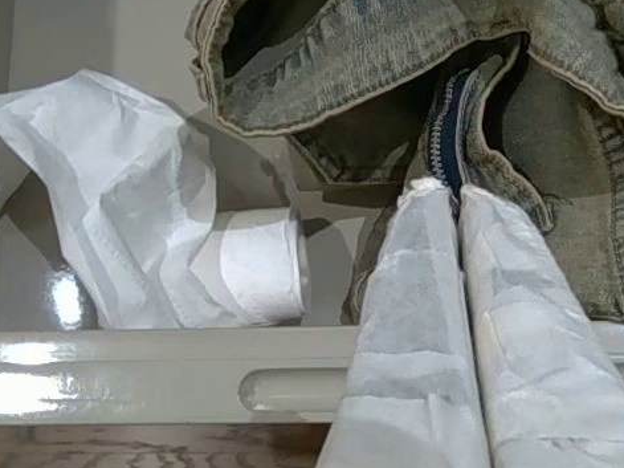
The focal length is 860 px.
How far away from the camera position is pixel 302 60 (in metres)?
0.339

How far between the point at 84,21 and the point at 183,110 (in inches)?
3.36

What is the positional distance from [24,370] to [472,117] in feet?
0.612

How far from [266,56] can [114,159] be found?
10.5 cm

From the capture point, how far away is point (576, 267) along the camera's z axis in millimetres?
296

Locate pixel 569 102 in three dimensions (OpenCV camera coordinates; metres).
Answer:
(0.088, -0.045, 0.291)

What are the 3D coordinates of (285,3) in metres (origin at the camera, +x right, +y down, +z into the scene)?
(-0.009, -0.088, 0.335)

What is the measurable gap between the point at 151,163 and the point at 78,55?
0.140 m

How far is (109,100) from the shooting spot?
0.425m

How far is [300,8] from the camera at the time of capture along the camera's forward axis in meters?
0.336

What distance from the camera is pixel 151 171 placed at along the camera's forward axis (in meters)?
0.415

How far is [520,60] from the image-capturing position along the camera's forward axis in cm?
30.9

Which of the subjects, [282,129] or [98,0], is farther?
[98,0]

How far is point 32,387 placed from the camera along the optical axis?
0.316 meters

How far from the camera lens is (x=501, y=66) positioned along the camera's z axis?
1.035ft

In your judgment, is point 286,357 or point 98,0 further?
point 98,0
